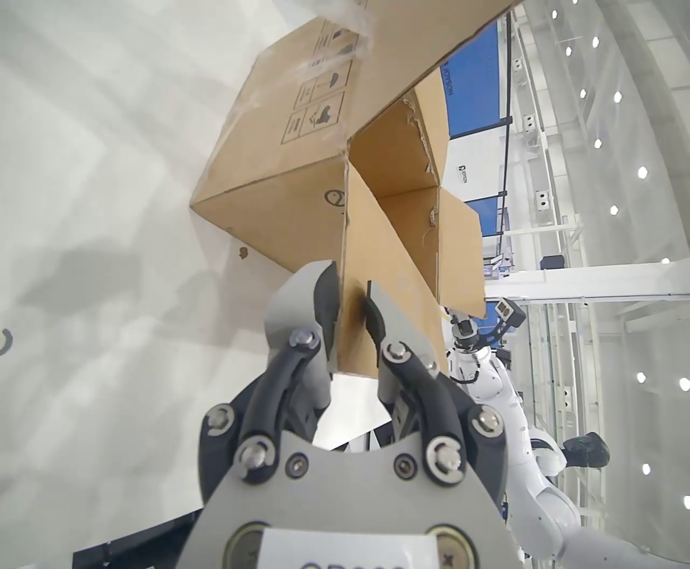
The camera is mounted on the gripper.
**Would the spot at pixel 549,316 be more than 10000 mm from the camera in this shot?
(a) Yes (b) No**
b

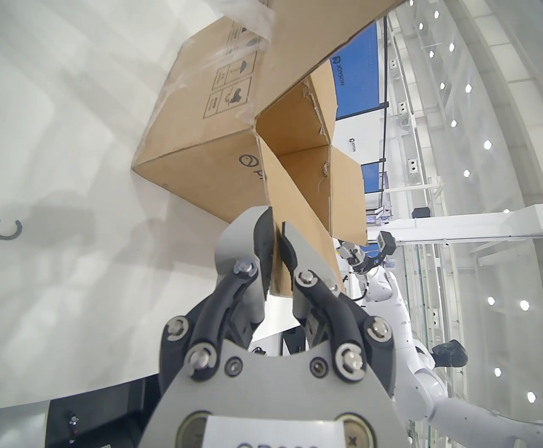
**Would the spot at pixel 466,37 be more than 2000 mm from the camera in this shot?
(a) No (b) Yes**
b

